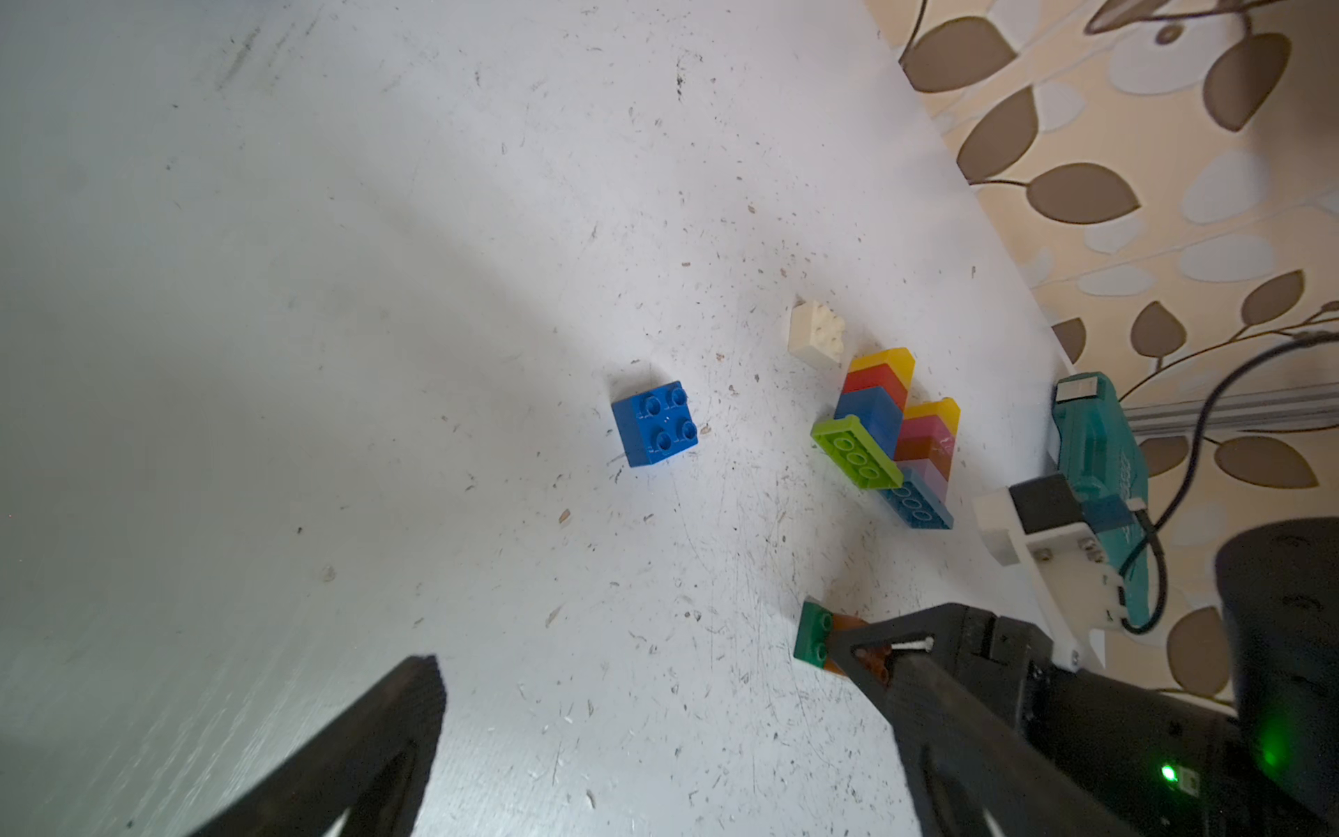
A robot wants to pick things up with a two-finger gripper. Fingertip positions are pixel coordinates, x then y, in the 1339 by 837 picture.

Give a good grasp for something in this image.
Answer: [[805, 393], [820, 293]]

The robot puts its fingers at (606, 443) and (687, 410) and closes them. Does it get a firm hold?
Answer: Yes

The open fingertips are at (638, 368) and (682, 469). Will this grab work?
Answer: Yes

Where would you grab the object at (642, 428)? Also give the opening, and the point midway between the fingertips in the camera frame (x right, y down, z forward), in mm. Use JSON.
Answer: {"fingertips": [[619, 382], [680, 466]], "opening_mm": 52, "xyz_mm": [-8, 3, 234]}

